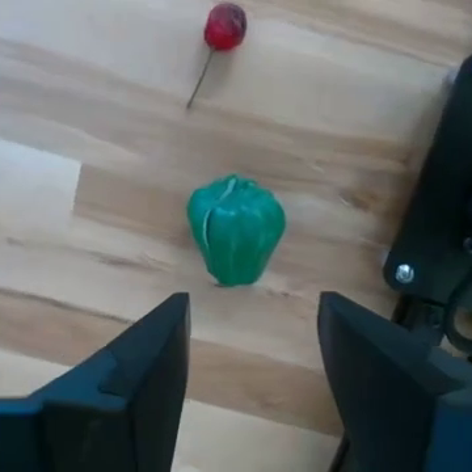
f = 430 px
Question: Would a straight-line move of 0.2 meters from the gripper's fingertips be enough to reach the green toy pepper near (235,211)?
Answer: Yep

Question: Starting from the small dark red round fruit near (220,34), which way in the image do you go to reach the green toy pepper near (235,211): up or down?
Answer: Down

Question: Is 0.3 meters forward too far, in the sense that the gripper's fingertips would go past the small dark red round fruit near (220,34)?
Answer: Yep

